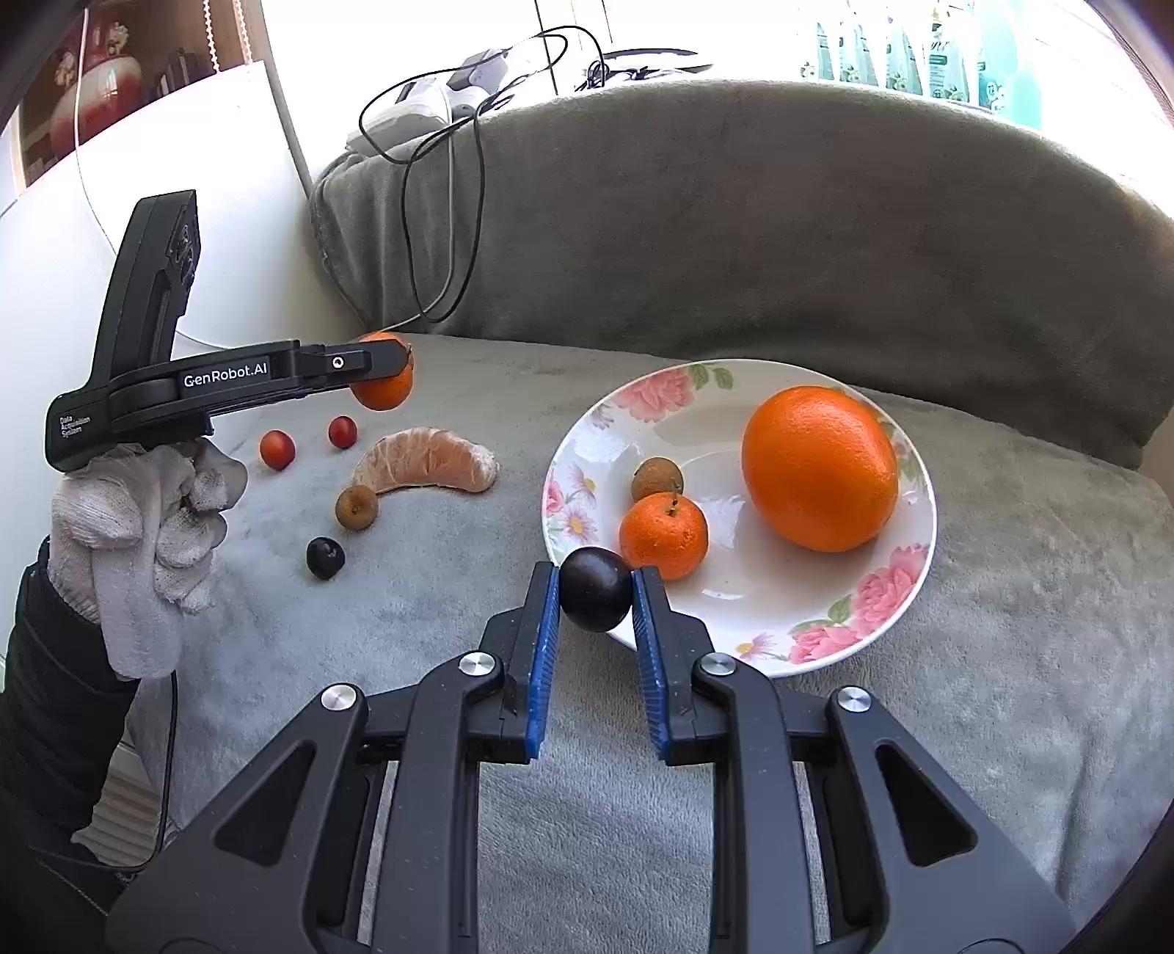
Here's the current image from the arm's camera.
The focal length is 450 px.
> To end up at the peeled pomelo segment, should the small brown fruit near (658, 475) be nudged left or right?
Left
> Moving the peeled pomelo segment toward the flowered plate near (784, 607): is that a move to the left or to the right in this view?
Right
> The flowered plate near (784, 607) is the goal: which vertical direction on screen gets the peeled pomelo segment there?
Down
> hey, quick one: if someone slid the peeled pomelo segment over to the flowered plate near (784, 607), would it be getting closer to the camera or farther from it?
Closer
